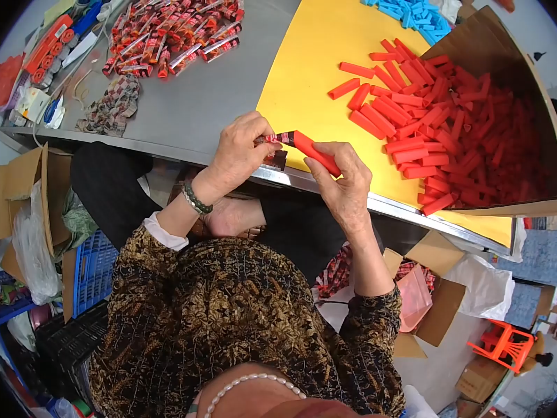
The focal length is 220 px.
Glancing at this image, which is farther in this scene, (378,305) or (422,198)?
(422,198)

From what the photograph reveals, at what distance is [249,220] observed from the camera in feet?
1.595

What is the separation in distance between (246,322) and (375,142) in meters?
0.404

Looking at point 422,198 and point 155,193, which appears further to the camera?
point 155,193

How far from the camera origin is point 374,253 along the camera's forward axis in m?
0.297

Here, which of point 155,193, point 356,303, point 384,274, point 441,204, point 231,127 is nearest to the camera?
point 231,127

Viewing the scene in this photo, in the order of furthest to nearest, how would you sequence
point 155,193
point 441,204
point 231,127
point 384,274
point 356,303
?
point 155,193 > point 441,204 > point 356,303 > point 384,274 > point 231,127

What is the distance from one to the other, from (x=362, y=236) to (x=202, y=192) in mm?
225

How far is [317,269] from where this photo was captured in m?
0.475

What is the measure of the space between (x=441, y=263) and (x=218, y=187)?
0.927 metres

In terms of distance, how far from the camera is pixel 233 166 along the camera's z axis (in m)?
0.260

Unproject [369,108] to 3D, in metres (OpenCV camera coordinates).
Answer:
(0.178, -0.201, 0.367)

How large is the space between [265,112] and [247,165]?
0.522 feet

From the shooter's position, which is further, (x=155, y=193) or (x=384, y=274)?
(x=155, y=193)

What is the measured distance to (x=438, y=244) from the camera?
2.230 feet

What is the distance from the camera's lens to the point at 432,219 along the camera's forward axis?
0.409m

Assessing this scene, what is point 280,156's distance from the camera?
374mm

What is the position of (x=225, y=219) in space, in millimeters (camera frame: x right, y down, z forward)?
(-119, 24, 474)

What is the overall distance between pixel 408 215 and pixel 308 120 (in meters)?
0.281

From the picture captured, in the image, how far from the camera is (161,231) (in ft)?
0.867

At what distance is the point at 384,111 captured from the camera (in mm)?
376

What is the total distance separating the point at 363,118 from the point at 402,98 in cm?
12.9

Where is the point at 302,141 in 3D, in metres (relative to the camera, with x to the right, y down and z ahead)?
(0.030, -0.089, 0.271)
